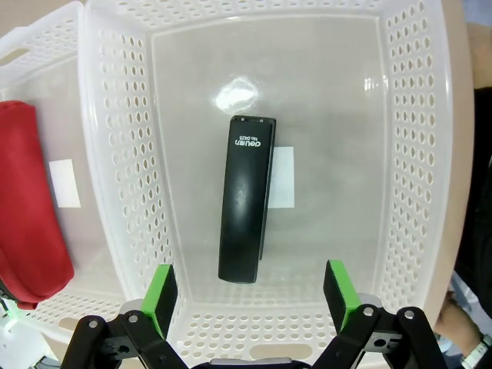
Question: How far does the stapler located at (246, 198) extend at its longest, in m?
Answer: From one end to the other, the stapler located at (246, 198) is roughly 0.115 m.

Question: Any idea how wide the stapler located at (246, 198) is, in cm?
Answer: Measured across, the stapler located at (246, 198) comes to 2.9 cm.

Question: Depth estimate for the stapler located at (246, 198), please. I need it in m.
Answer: The distance between the lens and the stapler located at (246, 198) is 0.182 m.

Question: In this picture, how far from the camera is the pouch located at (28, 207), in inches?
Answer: The z-distance from the camera to the pouch located at (28, 207) is 8.4 in.

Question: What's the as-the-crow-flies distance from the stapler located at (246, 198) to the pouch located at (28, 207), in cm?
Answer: The actual distance between the stapler located at (246, 198) and the pouch located at (28, 207) is close to 21.6 cm.

